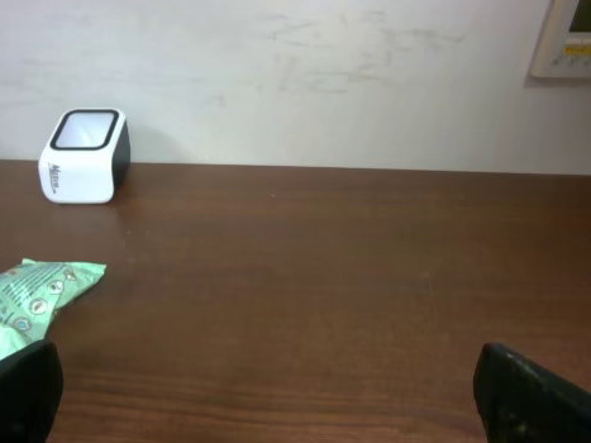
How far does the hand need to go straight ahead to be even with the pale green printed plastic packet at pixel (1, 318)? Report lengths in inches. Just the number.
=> 5.6
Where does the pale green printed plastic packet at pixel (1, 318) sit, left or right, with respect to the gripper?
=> left
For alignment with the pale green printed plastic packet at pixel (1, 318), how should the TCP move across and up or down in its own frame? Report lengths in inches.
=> 6.8 left; 4.0 down
